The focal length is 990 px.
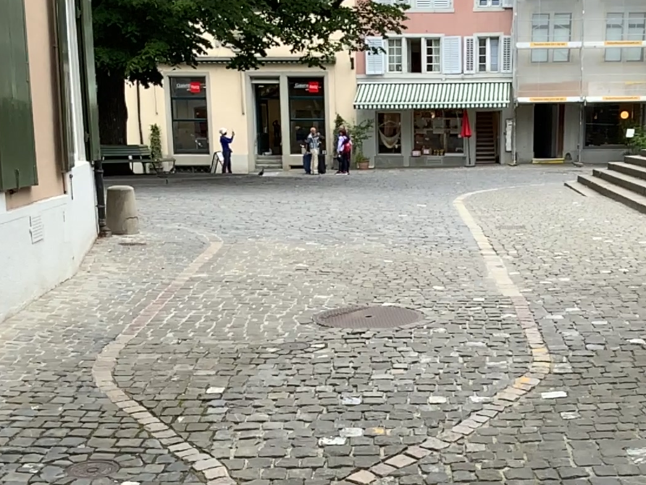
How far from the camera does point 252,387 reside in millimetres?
4686

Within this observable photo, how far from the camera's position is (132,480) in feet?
11.9

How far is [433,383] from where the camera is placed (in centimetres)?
469

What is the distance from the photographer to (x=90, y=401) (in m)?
4.55

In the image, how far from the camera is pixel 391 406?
437 cm
